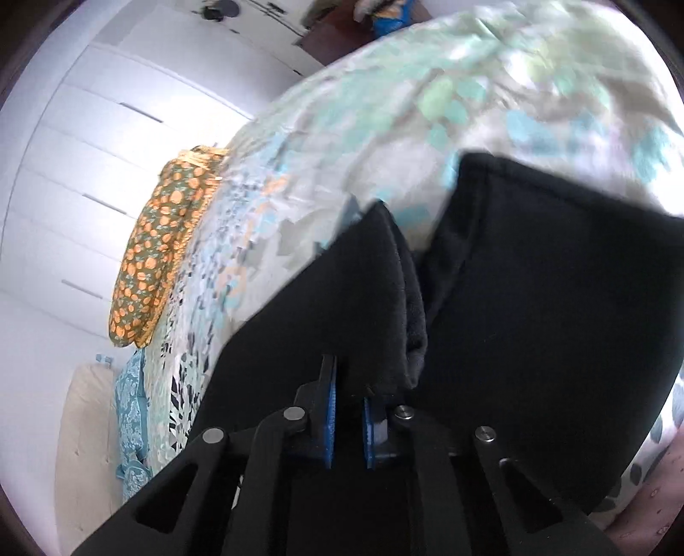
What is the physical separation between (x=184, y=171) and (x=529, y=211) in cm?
103.9

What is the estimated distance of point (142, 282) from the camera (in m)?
0.85

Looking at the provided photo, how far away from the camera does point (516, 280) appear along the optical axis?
0.09m

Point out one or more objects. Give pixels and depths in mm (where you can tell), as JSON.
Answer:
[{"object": "leg hem", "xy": [384, 308]}, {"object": "orange-patterned pillow", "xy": [157, 256], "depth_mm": 854}]

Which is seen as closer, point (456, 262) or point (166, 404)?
point (456, 262)

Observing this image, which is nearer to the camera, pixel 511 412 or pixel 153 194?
pixel 511 412

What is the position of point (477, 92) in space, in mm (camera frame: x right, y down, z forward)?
(99, -151, 136)

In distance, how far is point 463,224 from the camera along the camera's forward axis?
4.41 inches

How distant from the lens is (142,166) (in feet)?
4.80

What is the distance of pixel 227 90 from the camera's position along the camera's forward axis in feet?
5.27

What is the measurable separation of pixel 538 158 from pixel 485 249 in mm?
66

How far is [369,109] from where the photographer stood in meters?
0.24

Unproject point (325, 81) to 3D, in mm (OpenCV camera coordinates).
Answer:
(-43, -438, 413)

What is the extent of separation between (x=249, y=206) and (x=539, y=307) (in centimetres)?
44.7

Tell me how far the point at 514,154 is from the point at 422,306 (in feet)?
0.34

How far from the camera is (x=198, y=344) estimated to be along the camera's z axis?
0.41m

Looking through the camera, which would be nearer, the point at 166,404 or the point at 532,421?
the point at 532,421

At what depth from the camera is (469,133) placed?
0.14m
